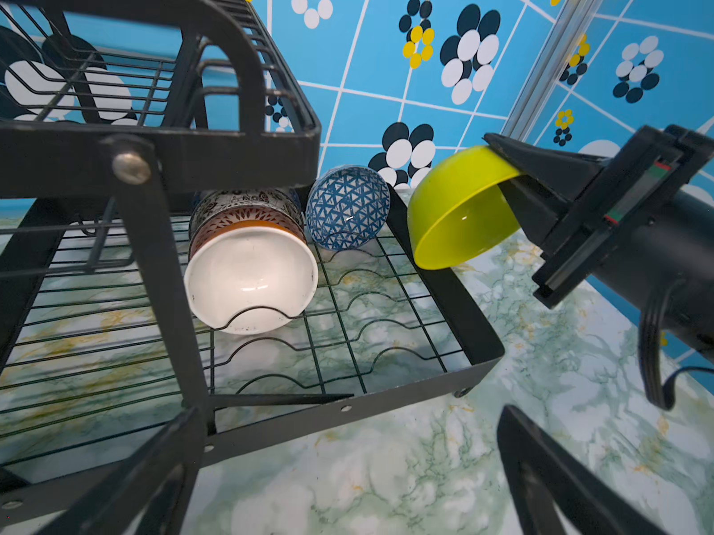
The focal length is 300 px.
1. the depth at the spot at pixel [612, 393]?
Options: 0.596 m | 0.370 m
0.370 m
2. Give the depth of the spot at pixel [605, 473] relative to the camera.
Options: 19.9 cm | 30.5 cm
30.5 cm
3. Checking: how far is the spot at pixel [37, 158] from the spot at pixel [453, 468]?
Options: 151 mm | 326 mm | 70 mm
326 mm
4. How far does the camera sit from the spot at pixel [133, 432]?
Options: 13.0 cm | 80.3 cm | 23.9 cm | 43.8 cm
23.9 cm
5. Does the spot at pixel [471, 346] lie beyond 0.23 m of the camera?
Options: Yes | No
Yes
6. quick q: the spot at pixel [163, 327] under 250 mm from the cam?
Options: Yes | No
Yes
